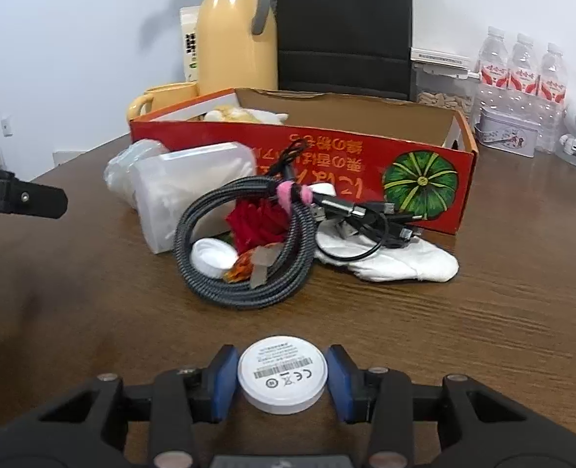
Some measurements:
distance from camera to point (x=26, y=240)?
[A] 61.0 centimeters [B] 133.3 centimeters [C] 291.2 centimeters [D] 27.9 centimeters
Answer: D
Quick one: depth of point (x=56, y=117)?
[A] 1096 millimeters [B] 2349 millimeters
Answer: A
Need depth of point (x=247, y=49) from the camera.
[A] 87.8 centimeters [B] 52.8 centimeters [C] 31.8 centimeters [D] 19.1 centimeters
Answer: B
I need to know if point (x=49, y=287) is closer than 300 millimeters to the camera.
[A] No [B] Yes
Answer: B
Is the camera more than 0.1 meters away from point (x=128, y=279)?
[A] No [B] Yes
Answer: B
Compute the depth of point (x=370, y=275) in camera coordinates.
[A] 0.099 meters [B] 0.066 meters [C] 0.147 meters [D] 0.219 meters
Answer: D
